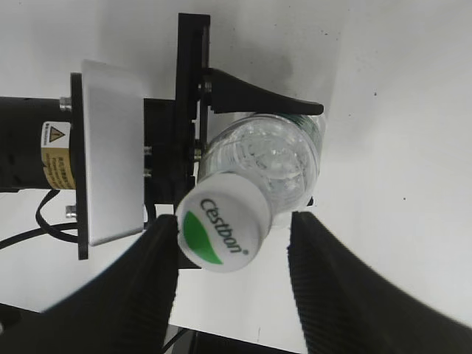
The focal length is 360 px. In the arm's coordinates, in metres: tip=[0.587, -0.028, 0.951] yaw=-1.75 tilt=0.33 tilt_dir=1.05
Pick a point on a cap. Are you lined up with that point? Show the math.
Cap: pixel (223, 229)
Spot straight below the gripper: (234, 238)
Gap right in the picture ≈ -0.003 m
Gap up in the picture ≈ 0.006 m
Picture right, in the arm's axes = (cos(yaw), sin(yaw)) = (cos(-1.75), sin(-1.75)) = (-0.178, -0.984)
Picture up, in the arm's axes = (-sin(yaw), cos(yaw)) = (0.984, -0.178)
Move = gap right × picture right + gap up × picture up = -0.003 × (-0.178, -0.984) + 0.006 × (0.984, -0.178) = (0.006, 0.002) m
Goal = tip + move = (0.587, -0.028) + (0.006, 0.002) = (0.593, -0.026) m
Length of the move = √(0.006² + 0.002²) = 0.006 m
Lined up (within 0.02 m)? 0.006 < 0.02, so yes
